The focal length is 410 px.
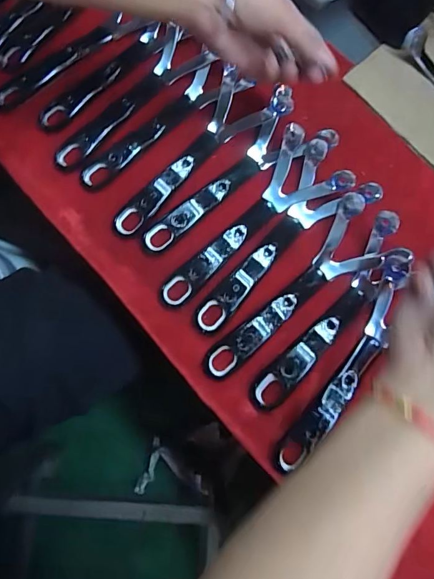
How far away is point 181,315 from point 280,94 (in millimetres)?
251

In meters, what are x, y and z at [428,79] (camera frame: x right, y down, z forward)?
(0.236, -0.244, 0.431)

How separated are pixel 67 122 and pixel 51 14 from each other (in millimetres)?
133

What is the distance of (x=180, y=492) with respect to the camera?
3.239 feet

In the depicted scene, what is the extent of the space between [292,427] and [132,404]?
2.337ft

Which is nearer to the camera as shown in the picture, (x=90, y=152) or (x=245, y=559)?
(x=245, y=559)

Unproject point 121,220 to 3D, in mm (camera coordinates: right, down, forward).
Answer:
(-101, -79, 406)

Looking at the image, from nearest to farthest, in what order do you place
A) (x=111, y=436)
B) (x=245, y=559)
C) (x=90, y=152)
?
(x=245, y=559), (x=90, y=152), (x=111, y=436)

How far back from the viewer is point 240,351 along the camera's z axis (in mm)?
414

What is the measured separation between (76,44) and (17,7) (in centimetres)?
8.5

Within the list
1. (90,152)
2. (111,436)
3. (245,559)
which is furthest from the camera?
(111,436)

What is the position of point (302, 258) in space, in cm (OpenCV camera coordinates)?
(8.5, -4.3, 43.0)

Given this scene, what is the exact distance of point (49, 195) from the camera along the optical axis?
41.2 cm

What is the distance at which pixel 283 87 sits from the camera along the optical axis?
0.395 metres

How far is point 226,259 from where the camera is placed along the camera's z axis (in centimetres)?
41.6

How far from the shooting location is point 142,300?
0.417 metres

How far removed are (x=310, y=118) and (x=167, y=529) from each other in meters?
0.708

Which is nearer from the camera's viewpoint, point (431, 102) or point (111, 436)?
point (431, 102)

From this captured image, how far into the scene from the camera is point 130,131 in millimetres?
408

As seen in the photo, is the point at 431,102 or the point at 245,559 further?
the point at 431,102

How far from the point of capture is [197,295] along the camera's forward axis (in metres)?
0.415

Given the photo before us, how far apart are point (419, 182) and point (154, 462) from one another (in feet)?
2.739

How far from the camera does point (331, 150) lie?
44.0cm
